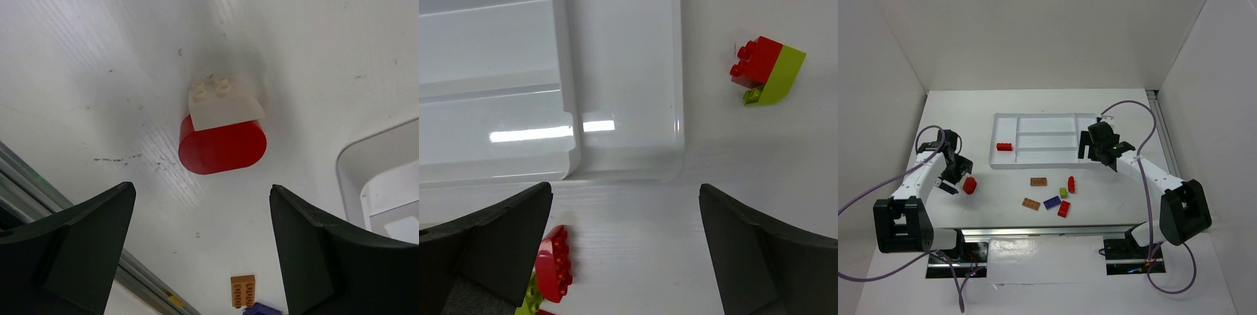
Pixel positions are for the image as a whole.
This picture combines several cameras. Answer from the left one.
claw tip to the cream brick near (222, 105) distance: 0.054 m
